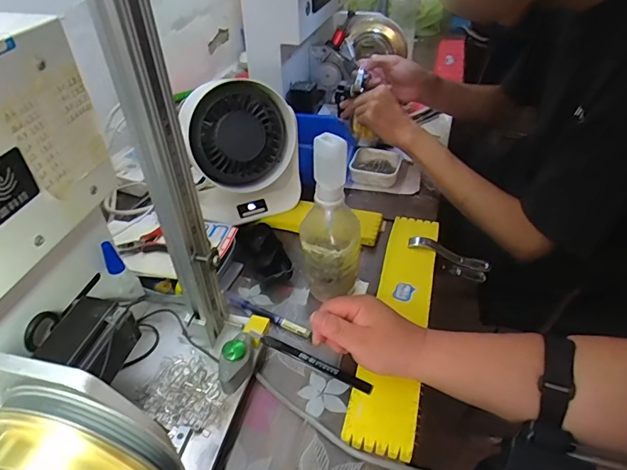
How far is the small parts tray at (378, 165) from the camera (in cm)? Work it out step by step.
Edges: (348, 167), (400, 167)
Actual size ≈ 8.5 cm
Size in pixels = 400 - 348 = 52 px
Focal length ≈ 450 px
Distance = focal length · actual size / size in pixels = 450 · 8.5 / 52 = 73.6 cm
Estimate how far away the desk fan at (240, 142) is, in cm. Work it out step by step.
Edges: (235, 78), (235, 225)
Actual size ≈ 20.7 cm
Size in pixels = 225 - 78 = 147 px
Distance = focal length · actual size / size in pixels = 450 · 20.7 / 147 = 63.4 cm
